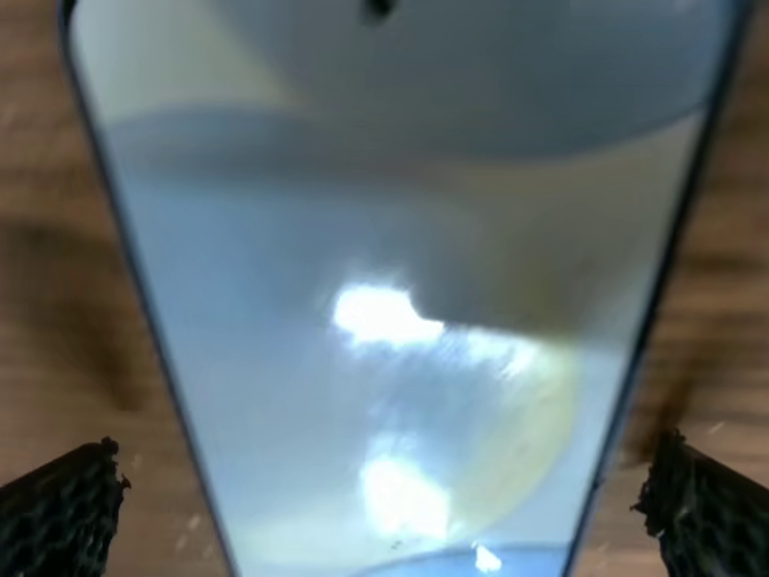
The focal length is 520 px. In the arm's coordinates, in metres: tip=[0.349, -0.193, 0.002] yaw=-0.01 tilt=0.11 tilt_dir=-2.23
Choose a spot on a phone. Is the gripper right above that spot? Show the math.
Phone: at (402, 167)
Where the gripper would land: (361, 472)
Error right in the picture: about 0.004 m
Error up in the picture: about 0.058 m
Picture right, in the arm's axes = (cos(yaw), sin(yaw)) = (cos(-0.01), sin(-0.01)) = (1.000, -0.010)
Picture up, in the arm's axes = (-sin(yaw), cos(yaw)) = (0.010, 1.000)
Move = error right * picture right + error up * picture up = 0.004 * (1.000, -0.010) + 0.058 * (0.010, 1.000) = (0.005, 0.058) m
Goal = tip + move = (0.349, -0.193) + (0.005, 0.058) = (0.354, -0.135) m
Distance to move = sqrt(0.005^2 + 0.058^2) = 0.058 m
Lined up (within 0.02 m)? 0.058 >= 0.02, so no
